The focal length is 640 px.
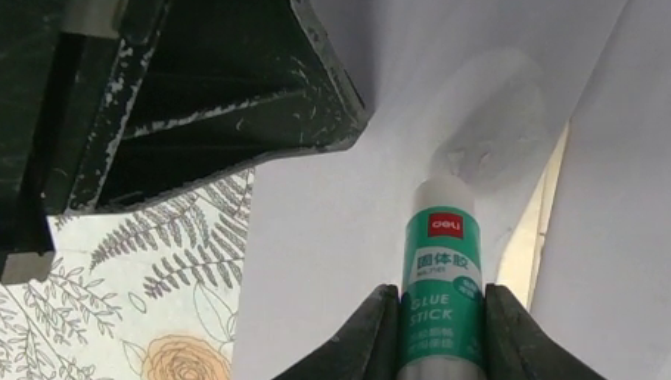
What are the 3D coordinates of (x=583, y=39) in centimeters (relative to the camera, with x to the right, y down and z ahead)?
(6.6, -4.1, 16.4)

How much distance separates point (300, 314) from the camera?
0.746 ft

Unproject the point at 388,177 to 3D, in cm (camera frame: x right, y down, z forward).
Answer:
(1.7, -0.4, 19.7)

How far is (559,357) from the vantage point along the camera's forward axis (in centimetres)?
9.1

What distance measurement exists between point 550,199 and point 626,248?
2.8 centimetres

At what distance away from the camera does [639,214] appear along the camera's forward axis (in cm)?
17.6

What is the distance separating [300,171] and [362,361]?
0.380 feet

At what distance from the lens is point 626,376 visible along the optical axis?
0.198 metres

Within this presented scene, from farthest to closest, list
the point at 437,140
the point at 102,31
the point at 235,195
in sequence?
the point at 235,195, the point at 437,140, the point at 102,31

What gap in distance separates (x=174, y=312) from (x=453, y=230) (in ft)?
0.431

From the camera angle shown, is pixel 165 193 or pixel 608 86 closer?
pixel 165 193

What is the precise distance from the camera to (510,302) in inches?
4.75

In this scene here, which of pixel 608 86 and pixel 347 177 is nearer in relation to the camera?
pixel 608 86

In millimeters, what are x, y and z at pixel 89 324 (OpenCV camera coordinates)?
(-92, 52, 259)

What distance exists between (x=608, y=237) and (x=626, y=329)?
1.33 inches

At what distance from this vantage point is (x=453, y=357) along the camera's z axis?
0.121m

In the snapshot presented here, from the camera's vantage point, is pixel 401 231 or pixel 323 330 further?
pixel 323 330

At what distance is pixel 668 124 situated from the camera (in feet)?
0.539

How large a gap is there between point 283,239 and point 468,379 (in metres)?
0.109

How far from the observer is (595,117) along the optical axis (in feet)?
0.557

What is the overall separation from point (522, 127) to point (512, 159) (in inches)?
0.40

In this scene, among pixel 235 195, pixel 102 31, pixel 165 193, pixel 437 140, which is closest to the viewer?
pixel 102 31

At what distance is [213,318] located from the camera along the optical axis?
0.240 m
